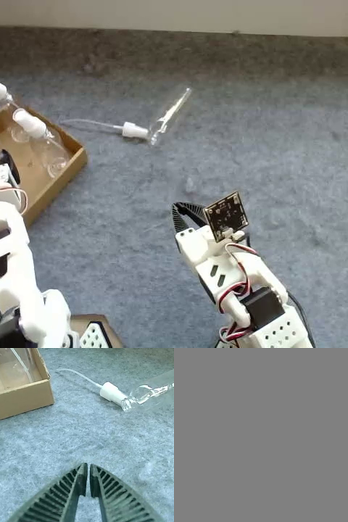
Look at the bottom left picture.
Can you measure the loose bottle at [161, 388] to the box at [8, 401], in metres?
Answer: About 0.217 m
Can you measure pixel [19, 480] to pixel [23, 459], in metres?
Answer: About 0.026 m
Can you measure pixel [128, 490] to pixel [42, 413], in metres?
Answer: About 0.205 m
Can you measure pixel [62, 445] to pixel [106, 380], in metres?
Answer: About 0.141 m
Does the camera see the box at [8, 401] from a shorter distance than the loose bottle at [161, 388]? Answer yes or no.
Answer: Yes
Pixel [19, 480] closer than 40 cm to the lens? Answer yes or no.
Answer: Yes
